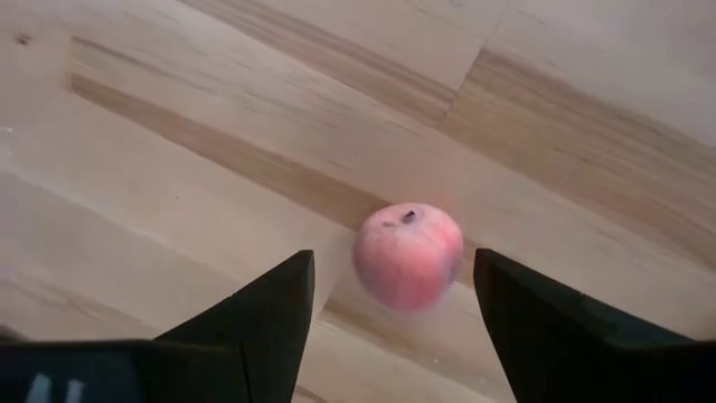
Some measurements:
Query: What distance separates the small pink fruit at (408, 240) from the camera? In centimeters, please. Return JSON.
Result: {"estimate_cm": 10.4}
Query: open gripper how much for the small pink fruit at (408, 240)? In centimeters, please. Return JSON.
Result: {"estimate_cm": 3.1}
